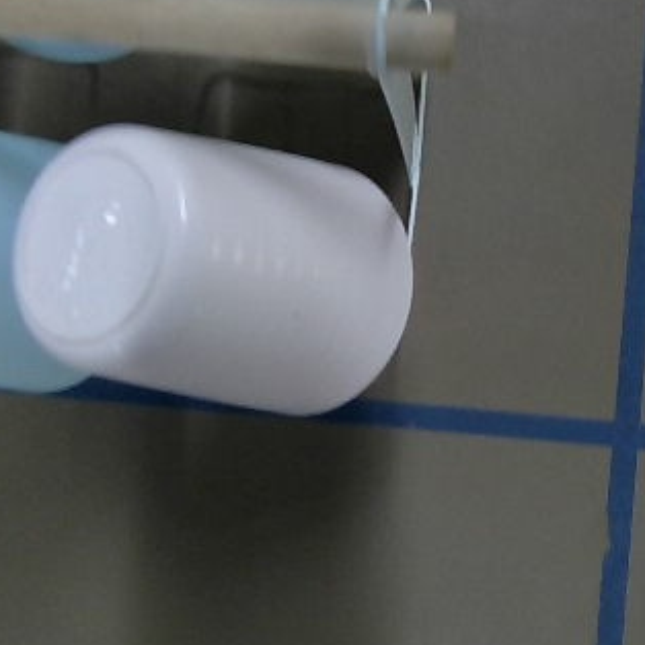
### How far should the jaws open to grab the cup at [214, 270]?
6.3cm.

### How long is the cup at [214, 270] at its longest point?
10.1cm.

